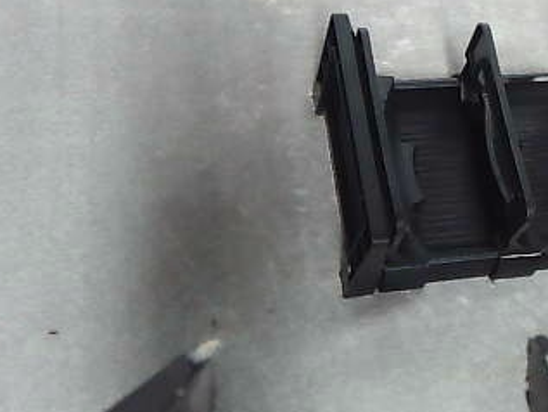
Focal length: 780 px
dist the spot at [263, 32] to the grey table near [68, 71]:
4.3 inches
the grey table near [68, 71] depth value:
17.4 inches
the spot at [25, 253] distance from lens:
15.8 inches
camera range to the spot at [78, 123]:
16.9 inches
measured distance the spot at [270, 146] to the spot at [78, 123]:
4.0 inches
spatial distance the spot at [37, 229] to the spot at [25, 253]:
0.5 inches
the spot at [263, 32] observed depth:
18.1 inches
